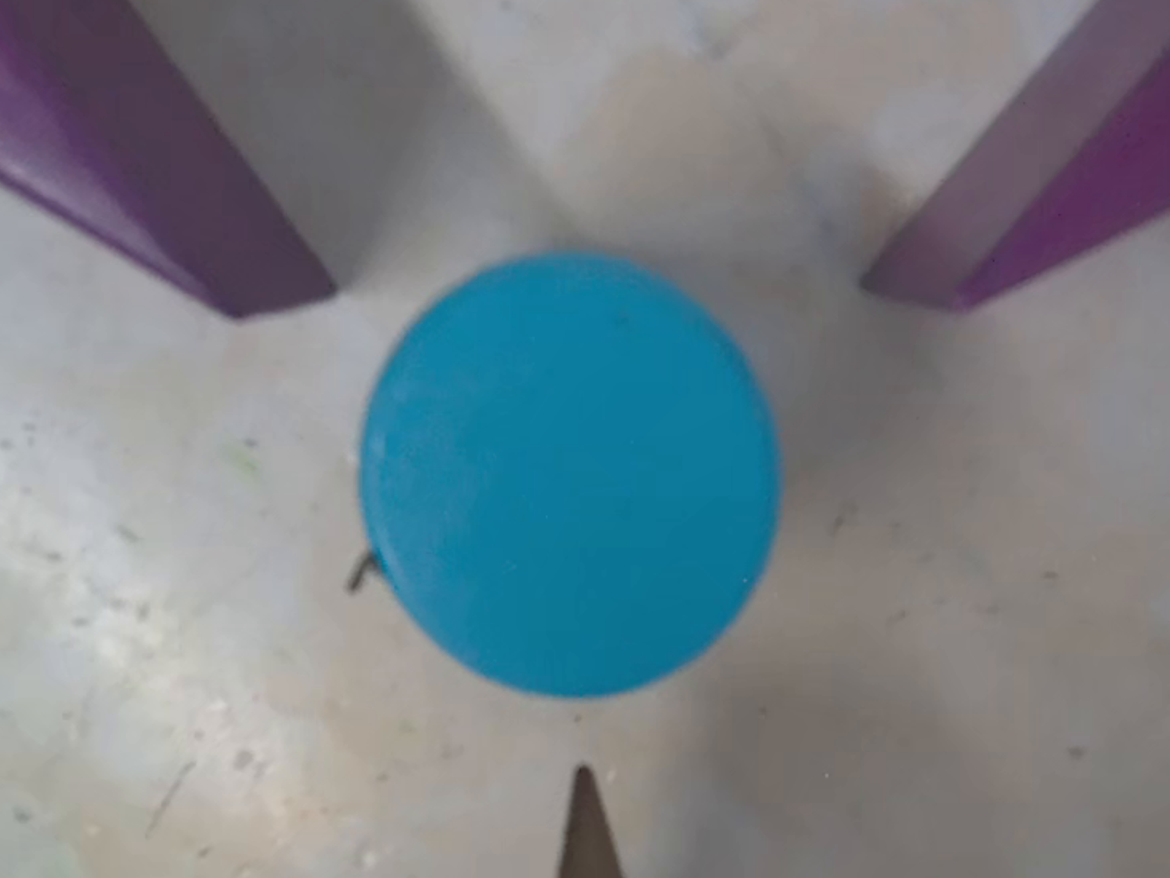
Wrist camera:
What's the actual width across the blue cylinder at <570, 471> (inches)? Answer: 1.1 in
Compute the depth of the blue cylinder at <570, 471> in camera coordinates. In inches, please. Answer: 2.9 in
